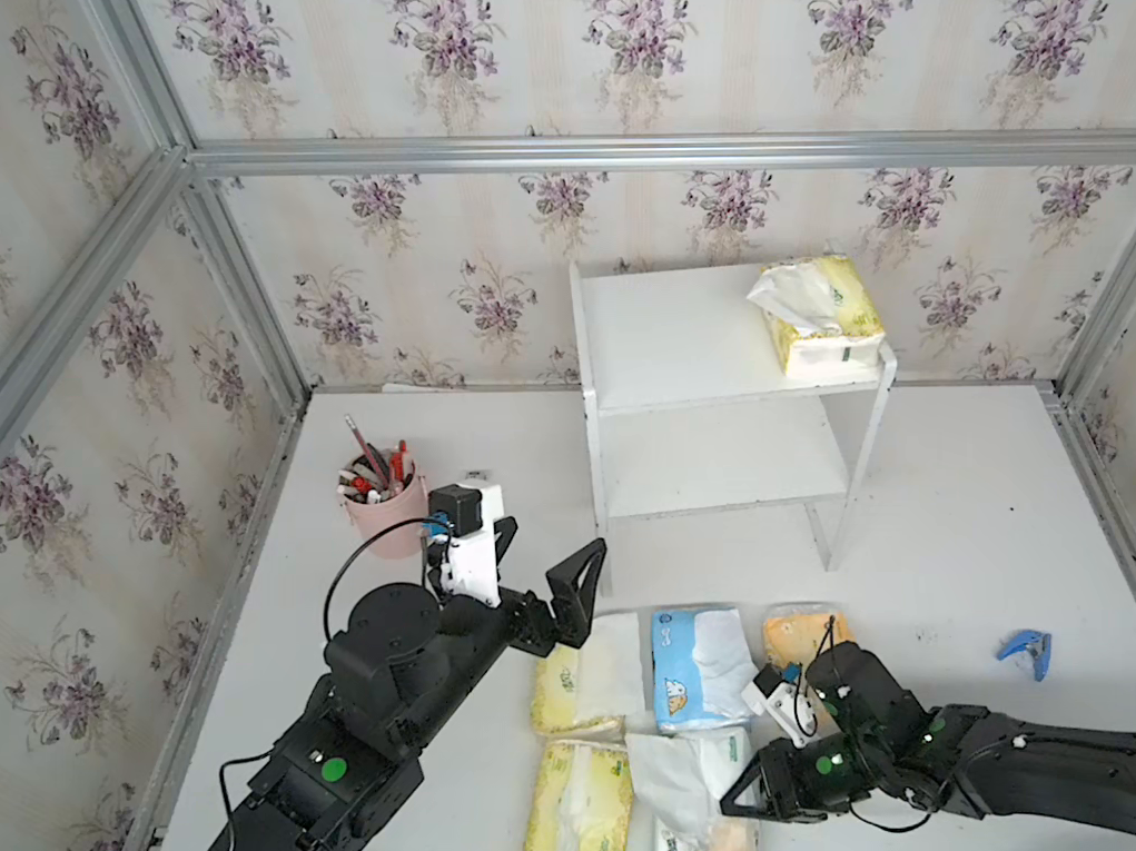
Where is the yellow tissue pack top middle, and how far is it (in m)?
(581, 812), 0.790 m
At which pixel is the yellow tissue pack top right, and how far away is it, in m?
(821, 317), 0.769 m
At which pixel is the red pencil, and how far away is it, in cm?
(377, 462), 99.6 cm
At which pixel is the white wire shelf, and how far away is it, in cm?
(692, 411), 76.2 cm
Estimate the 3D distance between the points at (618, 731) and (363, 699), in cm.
41.7
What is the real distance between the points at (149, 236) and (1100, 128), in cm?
108.5
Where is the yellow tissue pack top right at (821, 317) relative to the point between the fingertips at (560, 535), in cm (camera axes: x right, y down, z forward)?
23.8, -20.0, 7.5
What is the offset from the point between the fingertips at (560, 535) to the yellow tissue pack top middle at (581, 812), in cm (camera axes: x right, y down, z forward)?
0.9, 27.8, 9.6
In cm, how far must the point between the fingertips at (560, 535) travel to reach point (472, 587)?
10.6
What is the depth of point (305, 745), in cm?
52.1
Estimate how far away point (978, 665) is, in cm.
94.1
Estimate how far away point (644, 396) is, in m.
0.757
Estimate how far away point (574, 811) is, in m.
0.794
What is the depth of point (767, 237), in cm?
107.7
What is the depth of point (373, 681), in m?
0.487
